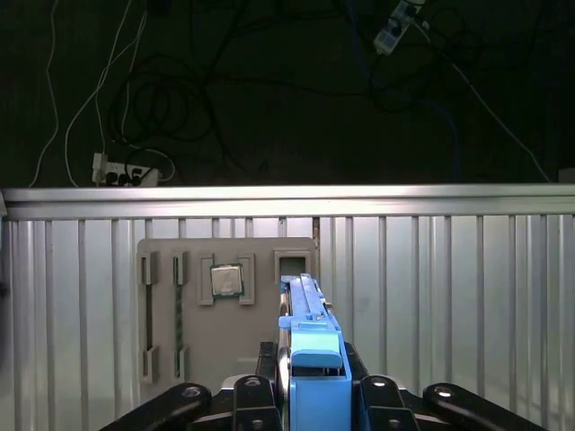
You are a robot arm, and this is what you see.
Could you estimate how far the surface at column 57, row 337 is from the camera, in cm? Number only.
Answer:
42.0
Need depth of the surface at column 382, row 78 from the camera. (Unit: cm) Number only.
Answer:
126.6
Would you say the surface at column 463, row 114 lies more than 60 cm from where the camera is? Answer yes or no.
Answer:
Yes
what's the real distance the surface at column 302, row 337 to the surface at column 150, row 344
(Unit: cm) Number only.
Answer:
33.7
